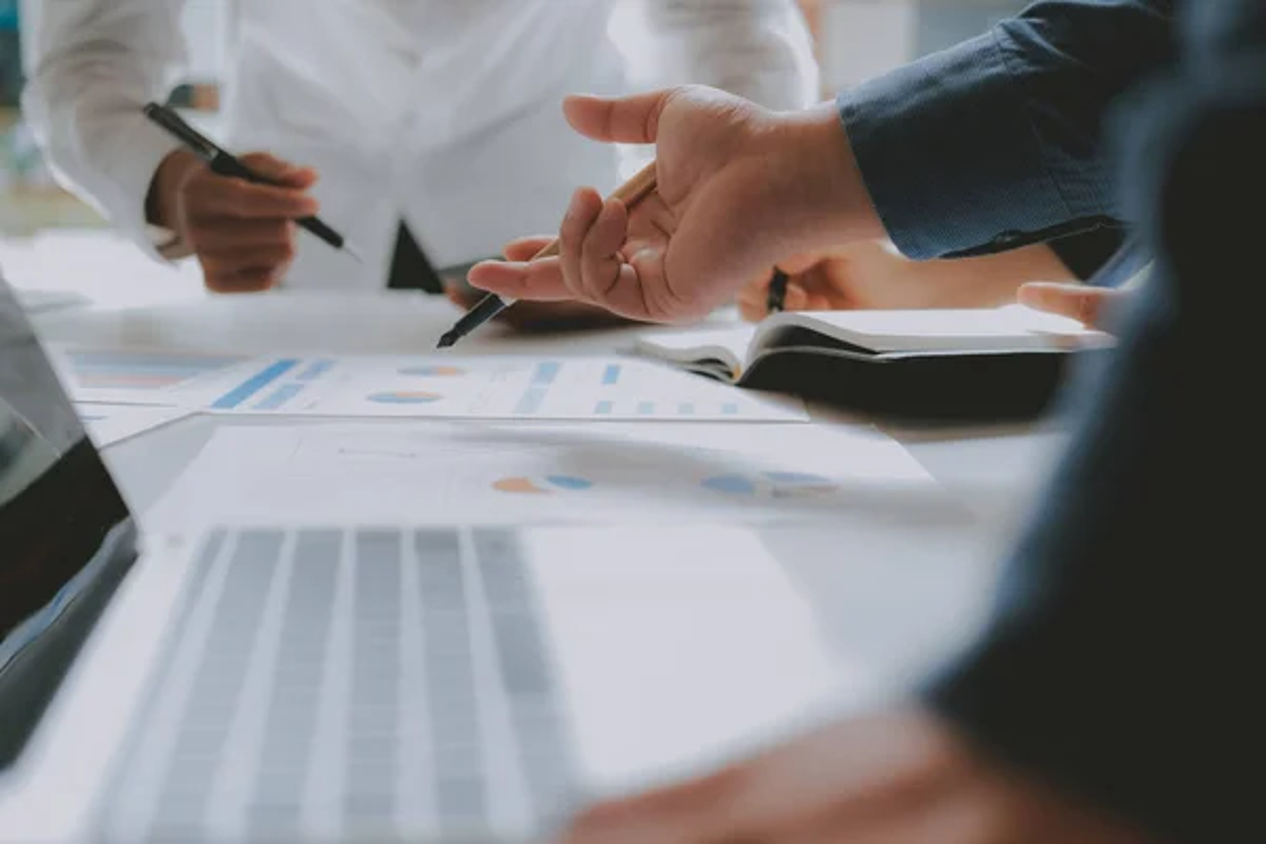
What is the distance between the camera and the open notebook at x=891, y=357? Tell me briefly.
796 mm from the camera.

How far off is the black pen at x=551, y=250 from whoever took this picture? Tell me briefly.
Approximately 910 mm.

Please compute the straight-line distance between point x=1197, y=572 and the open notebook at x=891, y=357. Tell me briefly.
Around 367 mm, point to point.

